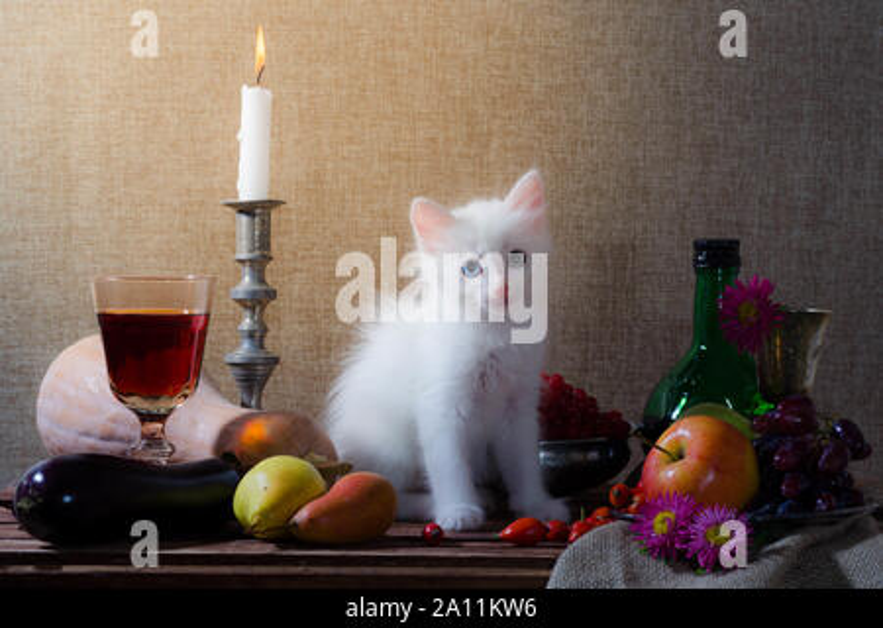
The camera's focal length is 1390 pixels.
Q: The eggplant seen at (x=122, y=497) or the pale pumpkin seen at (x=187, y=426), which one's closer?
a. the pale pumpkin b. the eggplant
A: b
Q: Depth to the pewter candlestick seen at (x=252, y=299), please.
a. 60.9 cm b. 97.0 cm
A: b
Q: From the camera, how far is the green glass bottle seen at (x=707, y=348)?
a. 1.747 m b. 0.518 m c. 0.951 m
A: c
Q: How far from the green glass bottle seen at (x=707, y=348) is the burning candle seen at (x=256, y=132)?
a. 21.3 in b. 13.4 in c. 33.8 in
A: b
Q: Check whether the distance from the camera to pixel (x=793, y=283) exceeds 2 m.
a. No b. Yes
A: a
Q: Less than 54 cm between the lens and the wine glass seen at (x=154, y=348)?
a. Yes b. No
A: b
